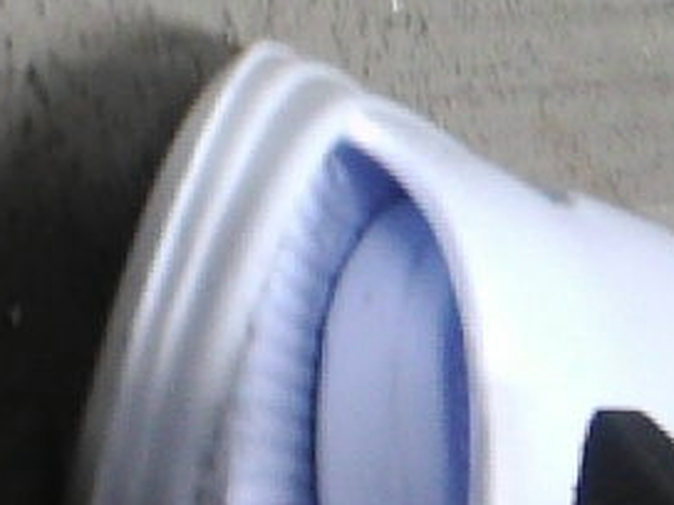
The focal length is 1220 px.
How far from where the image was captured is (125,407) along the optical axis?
0.125 m

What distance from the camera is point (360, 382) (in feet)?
0.512

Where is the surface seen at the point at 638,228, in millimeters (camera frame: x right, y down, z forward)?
(48, -4, 197)

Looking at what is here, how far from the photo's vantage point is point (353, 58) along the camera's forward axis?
0.217 meters

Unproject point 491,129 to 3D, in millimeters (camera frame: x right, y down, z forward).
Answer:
(35, -28, 273)

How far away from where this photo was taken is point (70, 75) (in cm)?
15.4

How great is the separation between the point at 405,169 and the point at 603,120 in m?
0.206

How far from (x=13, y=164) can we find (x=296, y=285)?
0.037 meters

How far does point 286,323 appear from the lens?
148 millimetres

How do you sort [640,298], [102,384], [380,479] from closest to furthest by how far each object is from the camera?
[102,384] < [380,479] < [640,298]

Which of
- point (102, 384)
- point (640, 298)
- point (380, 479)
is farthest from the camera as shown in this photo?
point (640, 298)

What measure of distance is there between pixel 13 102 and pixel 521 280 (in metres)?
0.067

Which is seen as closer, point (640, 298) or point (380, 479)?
point (380, 479)

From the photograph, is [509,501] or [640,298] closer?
[509,501]

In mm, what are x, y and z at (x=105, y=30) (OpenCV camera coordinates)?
(-31, -29, 159)

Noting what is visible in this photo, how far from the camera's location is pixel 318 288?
15.6 cm

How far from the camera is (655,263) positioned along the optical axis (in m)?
0.191

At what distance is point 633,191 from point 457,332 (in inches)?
8.96

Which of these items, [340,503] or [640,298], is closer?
[340,503]

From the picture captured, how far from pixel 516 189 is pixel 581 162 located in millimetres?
163

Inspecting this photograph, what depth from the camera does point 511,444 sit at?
14.6 centimetres

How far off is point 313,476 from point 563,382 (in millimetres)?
34

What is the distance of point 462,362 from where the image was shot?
15.2 cm
